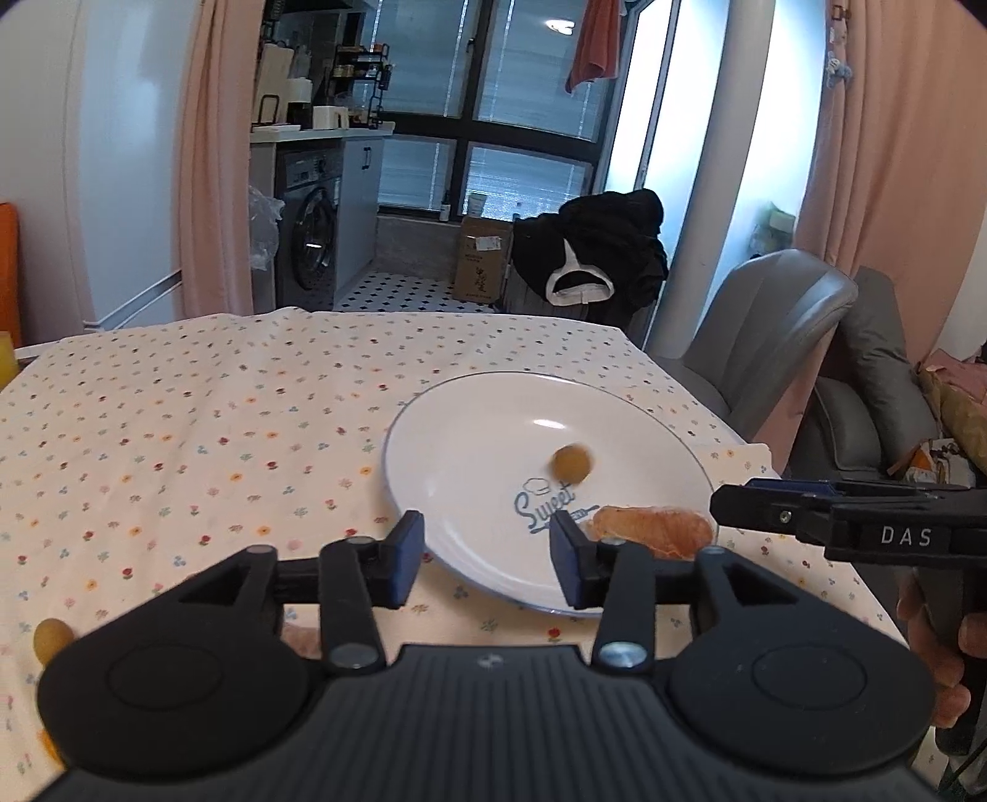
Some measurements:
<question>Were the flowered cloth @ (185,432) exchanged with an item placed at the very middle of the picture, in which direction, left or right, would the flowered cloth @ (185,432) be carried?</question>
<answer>right</answer>
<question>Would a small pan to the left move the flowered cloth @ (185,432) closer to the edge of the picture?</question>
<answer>no</answer>
